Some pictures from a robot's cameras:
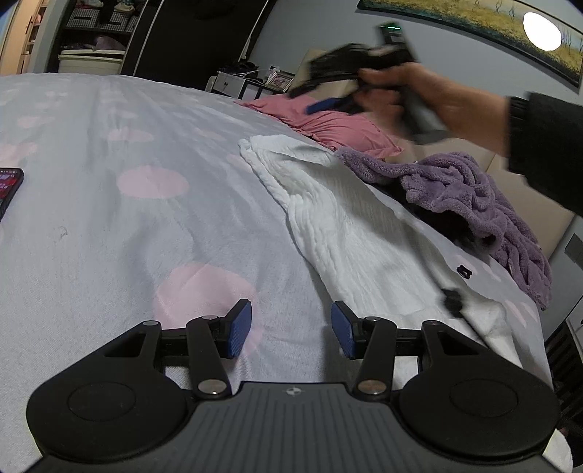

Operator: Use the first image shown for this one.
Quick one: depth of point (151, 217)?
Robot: 7.5 inches.
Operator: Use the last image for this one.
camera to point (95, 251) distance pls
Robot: 5.4 inches.
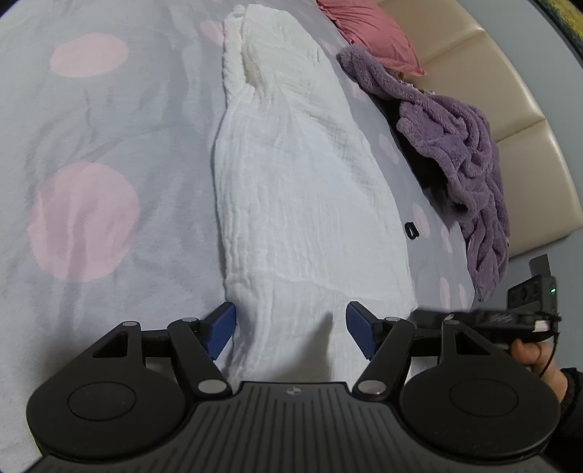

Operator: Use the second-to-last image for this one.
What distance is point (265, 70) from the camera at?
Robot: 77.2 inches.
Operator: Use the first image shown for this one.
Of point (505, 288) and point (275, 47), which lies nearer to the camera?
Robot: Point (505, 288).
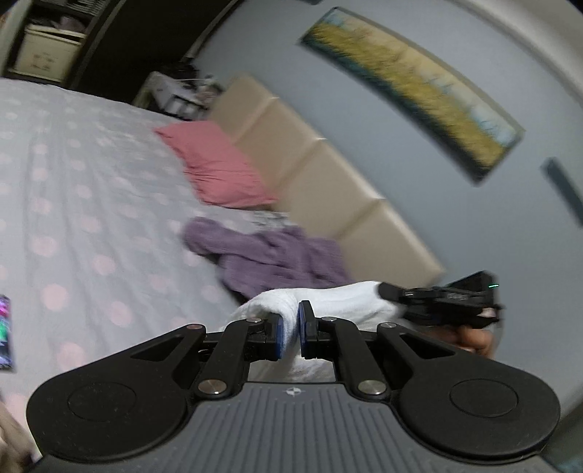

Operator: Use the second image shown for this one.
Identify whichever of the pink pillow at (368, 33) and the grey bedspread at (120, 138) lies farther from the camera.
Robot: The pink pillow.
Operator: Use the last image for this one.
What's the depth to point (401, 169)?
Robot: 50.7 inches.
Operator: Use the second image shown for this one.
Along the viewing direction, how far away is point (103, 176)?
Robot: 5.3 inches.
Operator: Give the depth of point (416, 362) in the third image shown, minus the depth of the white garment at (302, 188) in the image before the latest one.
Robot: -6.3 inches.
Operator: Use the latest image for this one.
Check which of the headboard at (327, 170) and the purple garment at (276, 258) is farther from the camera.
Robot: The headboard.
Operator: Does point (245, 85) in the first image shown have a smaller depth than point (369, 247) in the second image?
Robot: No.
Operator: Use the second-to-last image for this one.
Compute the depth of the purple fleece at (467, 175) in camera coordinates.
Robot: 21.2 inches.
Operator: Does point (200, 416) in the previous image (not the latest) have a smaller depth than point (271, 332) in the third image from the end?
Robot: Yes.
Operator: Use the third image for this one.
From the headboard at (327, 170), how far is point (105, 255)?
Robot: 44.0 inches.
